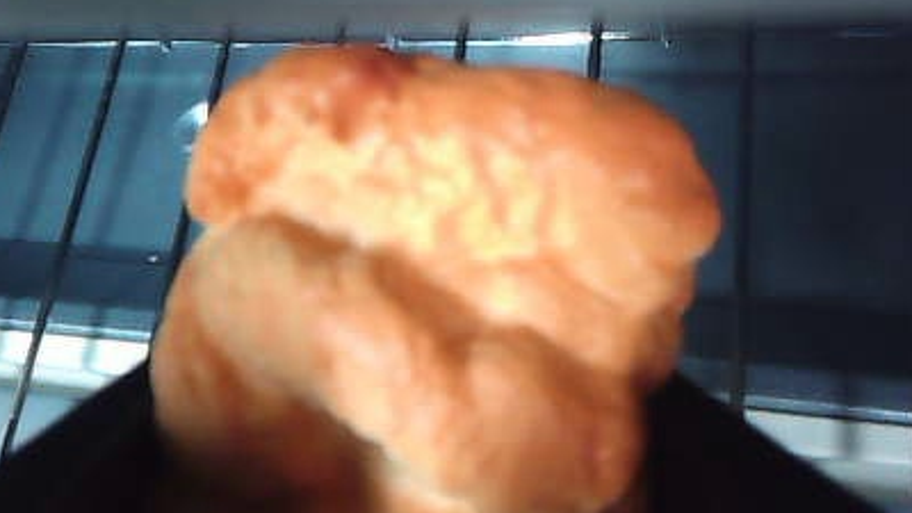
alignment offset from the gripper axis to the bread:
0.2cm right, then 2.5cm up
